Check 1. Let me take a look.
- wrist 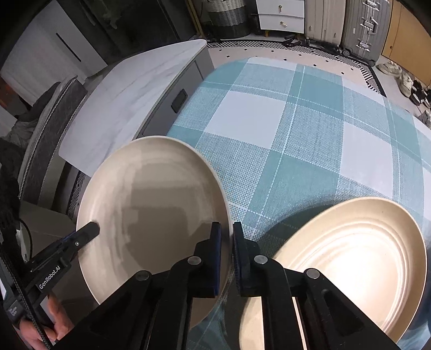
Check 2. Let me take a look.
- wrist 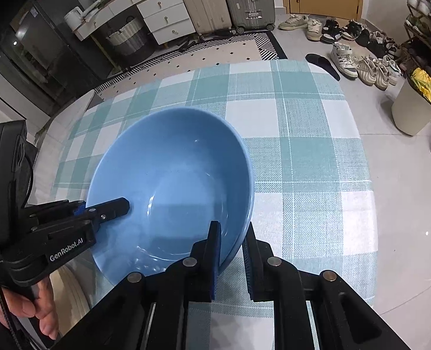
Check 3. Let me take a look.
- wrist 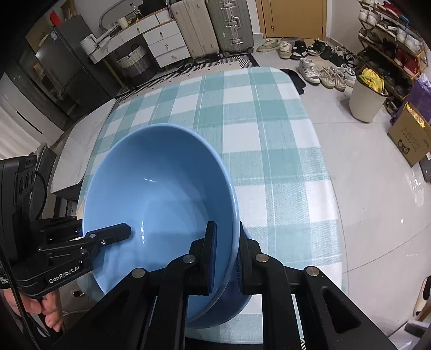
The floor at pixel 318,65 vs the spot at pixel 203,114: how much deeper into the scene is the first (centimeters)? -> 48
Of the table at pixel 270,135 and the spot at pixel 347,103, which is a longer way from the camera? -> spot at pixel 347,103
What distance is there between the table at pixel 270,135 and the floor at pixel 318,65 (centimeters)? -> 120
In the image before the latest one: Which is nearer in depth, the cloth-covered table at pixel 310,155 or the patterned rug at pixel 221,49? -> cloth-covered table
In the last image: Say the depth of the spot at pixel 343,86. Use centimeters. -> 81
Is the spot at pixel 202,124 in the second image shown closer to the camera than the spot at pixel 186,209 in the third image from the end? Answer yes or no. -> No.
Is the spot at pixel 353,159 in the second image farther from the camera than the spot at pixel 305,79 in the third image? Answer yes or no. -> No.
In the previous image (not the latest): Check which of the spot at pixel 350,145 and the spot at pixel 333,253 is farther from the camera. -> spot at pixel 350,145
